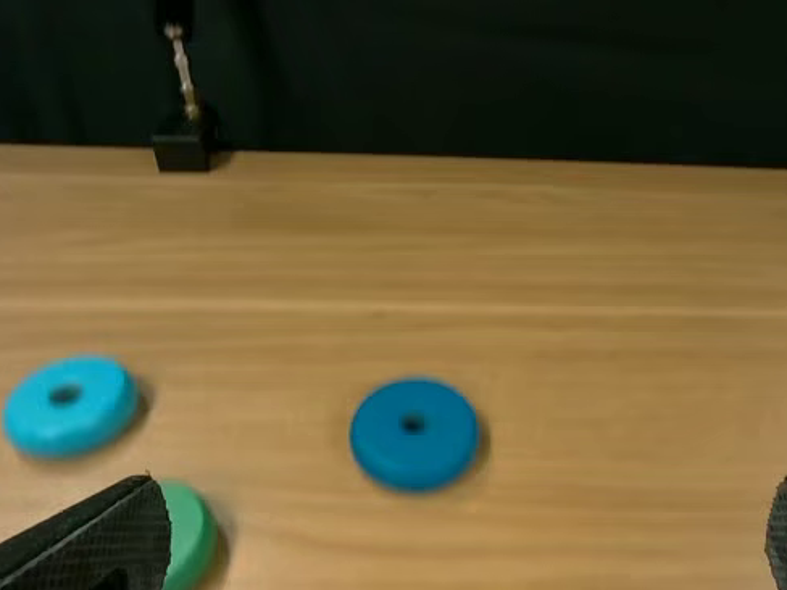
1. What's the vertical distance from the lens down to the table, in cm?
27.5
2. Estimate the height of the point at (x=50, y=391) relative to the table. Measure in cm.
1.9
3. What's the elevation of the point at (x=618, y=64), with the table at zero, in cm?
7.4
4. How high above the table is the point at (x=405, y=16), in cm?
10.9
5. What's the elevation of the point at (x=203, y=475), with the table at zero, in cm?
0.0
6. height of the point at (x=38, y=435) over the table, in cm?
1.8
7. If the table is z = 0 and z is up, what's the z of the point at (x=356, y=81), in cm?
4.2
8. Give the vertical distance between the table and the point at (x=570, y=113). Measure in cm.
2.1
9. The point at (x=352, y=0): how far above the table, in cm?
12.1
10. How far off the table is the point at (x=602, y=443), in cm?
0.0
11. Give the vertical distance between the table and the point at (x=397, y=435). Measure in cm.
2.0
